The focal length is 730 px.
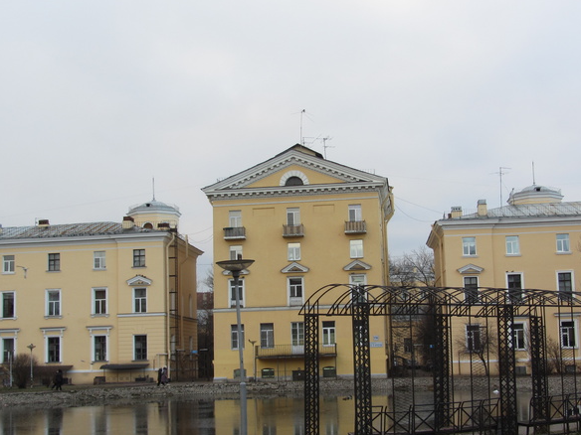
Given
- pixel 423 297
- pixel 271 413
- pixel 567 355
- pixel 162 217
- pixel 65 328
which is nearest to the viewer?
pixel 423 297

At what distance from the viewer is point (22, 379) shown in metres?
47.6

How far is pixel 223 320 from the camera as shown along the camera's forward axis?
2062 inches

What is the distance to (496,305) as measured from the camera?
45.4ft

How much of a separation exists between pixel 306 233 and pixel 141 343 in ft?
47.7

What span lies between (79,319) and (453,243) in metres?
28.0

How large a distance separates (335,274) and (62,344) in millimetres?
20738

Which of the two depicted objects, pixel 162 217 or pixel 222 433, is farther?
pixel 162 217

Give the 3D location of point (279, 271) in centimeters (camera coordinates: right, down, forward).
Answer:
(-81, 388, 5184)

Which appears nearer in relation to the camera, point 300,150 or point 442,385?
point 442,385

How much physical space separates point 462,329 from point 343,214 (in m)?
12.4

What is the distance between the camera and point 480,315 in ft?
46.6

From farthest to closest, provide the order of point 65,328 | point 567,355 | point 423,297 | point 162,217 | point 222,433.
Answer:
point 162,217
point 65,328
point 567,355
point 222,433
point 423,297

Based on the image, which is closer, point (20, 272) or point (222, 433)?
point (222, 433)

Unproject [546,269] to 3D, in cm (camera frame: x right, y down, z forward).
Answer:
(1838, 375, 5174)

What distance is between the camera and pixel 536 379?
49.0 ft

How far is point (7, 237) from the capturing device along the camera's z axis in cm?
5614

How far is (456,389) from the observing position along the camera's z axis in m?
32.7

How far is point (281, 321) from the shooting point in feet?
168

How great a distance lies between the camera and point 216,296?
2100 inches

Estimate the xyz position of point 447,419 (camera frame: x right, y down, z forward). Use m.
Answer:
(2.94, 3.80, 13.45)

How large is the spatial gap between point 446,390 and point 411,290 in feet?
6.84

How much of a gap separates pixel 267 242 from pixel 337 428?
32.2m
